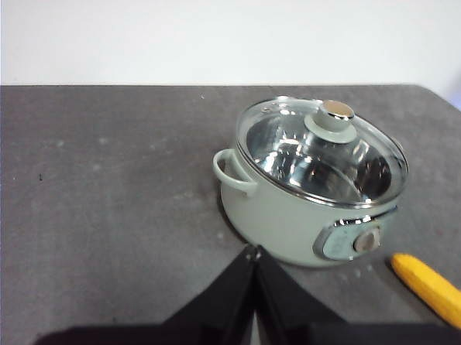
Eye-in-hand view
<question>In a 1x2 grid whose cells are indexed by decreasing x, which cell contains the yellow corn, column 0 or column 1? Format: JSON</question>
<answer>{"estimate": "column 0"}</answer>
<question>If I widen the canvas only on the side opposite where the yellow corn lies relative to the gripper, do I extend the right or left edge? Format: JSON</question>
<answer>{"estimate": "left"}</answer>
